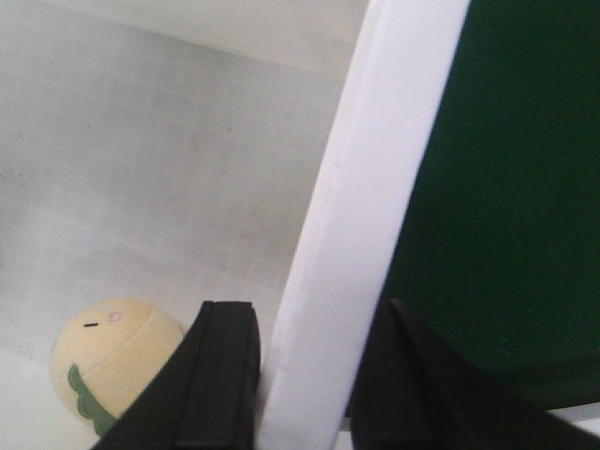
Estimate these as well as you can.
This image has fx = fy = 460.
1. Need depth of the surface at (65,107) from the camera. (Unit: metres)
Estimated at 0.341 m.
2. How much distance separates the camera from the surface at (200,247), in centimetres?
Roughly 32.4 cm.
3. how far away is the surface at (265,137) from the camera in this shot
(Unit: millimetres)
It's 314 mm away.
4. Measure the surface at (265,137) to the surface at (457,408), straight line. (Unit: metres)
approx 0.259 m
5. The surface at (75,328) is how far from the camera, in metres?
It's roughly 0.251 m from the lens.
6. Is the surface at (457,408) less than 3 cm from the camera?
No
